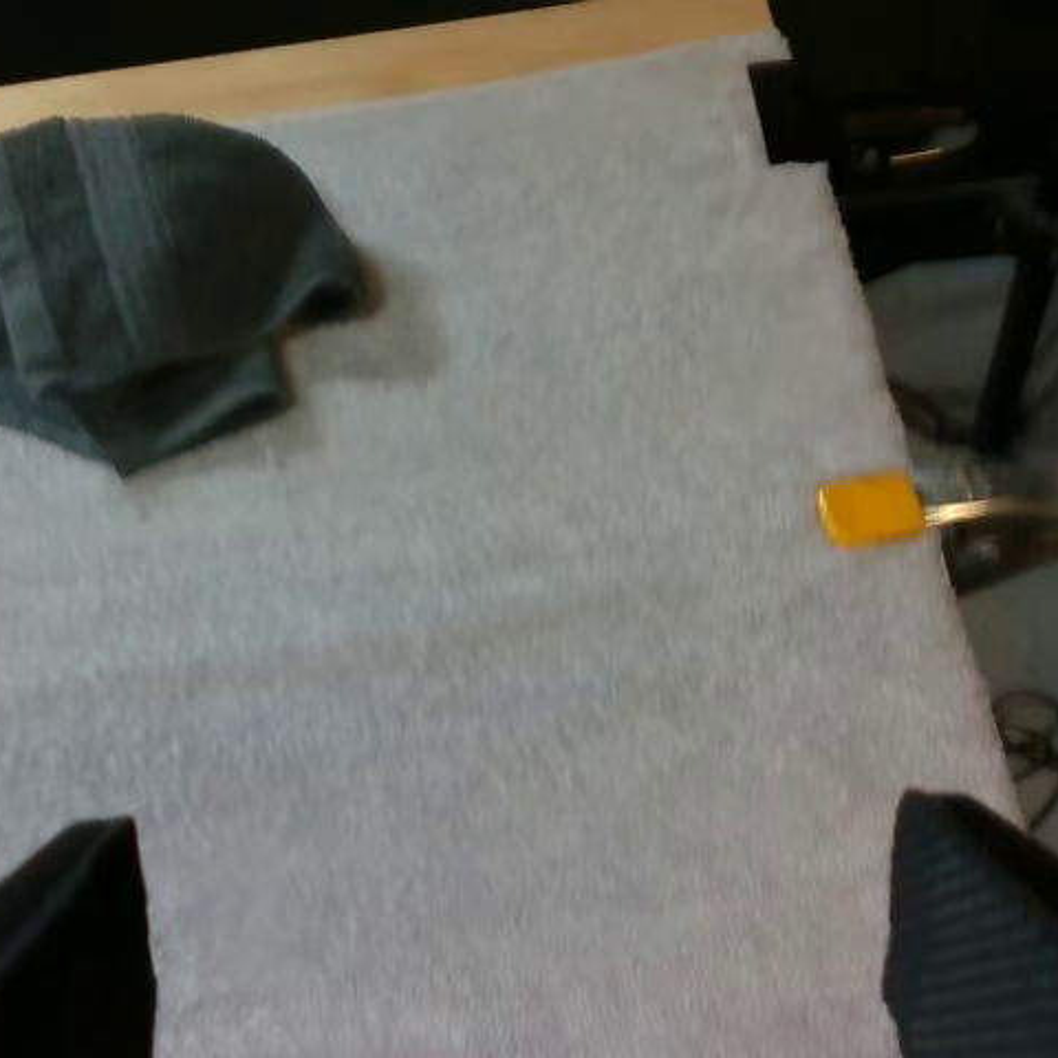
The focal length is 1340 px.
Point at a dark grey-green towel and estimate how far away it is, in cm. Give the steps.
Location: (159, 247)
Edge pixels: (98, 456), (196, 120)
Apparent size = sqrt((196 - 98)**2 + (456 - 120)**2) = 350 px
Real size ~ 14.0 cm
Depth = focal length * real size / apparent size = 1340 * 14.0 / 350 = 53.6 cm
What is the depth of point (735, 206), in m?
0.581
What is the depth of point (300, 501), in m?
0.533
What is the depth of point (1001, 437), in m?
1.161
